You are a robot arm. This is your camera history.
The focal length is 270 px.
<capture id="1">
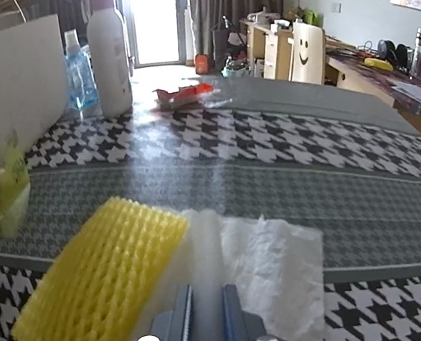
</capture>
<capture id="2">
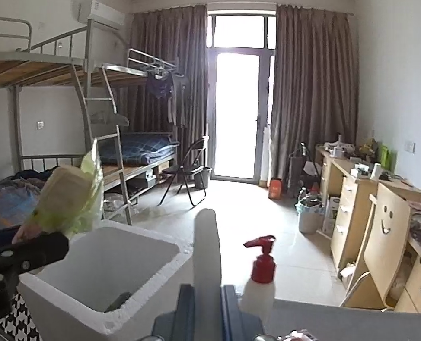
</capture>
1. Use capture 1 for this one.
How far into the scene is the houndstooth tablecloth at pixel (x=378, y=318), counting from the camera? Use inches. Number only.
4.4
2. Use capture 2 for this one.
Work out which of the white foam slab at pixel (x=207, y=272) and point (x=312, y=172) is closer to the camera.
white foam slab at pixel (x=207, y=272)
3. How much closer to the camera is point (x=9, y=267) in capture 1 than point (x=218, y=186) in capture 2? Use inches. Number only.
140.9
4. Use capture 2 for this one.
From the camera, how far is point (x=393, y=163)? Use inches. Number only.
79.8
